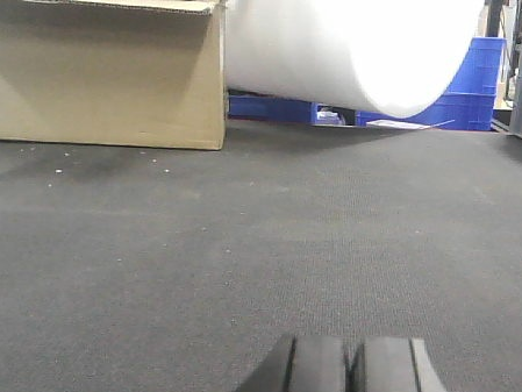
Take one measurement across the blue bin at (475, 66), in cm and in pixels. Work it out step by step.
Physical size ≈ 14.1 cm
Edge pixels: (471, 92), (480, 37)
Size in the image = √((480 − 471)² + (92 − 37)²) = 56 px
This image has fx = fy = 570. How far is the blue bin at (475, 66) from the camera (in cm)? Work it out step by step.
Distance from the camera = focal length × physical size ÷ size in the image = 570 × 14.1 ÷ 56 = 143.5 cm
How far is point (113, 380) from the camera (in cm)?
35.3
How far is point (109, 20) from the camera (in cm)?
92.6
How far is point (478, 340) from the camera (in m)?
0.43
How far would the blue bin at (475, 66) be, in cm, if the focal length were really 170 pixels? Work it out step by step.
Distance from the camera = focal length × physical size ÷ size in the image = 170 × 14.1 ÷ 56 = 42.8 cm
